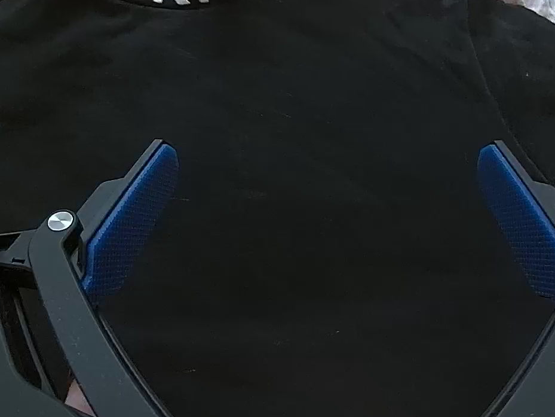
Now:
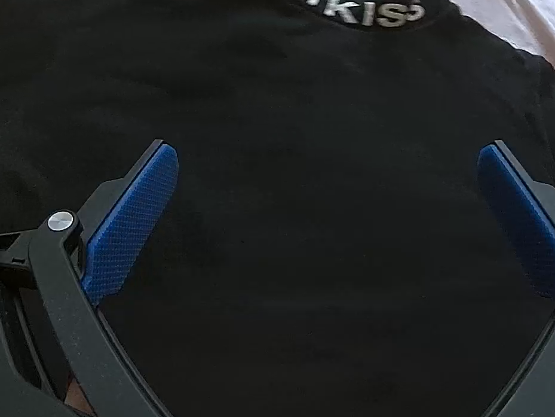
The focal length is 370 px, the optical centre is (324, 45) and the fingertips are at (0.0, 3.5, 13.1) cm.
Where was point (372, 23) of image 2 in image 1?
out of view
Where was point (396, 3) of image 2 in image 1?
out of view
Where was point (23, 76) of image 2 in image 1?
out of view
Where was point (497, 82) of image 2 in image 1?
[399, 29]
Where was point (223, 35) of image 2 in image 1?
[52, 53]
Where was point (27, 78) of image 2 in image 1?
out of view
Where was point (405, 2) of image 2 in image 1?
out of view
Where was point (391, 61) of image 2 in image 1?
[242, 35]
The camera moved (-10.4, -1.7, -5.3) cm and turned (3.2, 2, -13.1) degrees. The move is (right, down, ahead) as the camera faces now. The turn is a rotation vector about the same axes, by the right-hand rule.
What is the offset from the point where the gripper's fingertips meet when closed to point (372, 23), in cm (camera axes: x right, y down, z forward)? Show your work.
Same point in image 1: out of view, so can't triangulate
Depth: about 26.8 cm
Right of the camera = (x - centre x) * depth / focal length = (372 - 324) * 26.8 / 370 = 3.5 cm
Down from the camera = (y - centre y) * depth / focal length = (23 - 45) * 26.8 / 370 = -1.6 cm
Offset = (right, down, depth) - fingertips = (3.5, -1.6, 26.8) - (0.0, 3.5, 13.1) = (3.5, -5.1, 13.7) cm
Is that point where the fingertips would close? no
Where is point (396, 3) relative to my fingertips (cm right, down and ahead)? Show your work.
Same point in image 1: out of view, so can't triangulate
Depth: about 26.9 cm
Right of the camera: about 5.4 cm
Down from the camera: about -3.1 cm
Offset = (right, down, depth) - fingertips = (5.4, -3.1, 26.9) - (0.0, 3.5, 13.1) = (5.4, -6.6, 13.8) cm
Is that point where the fingertips would close? no
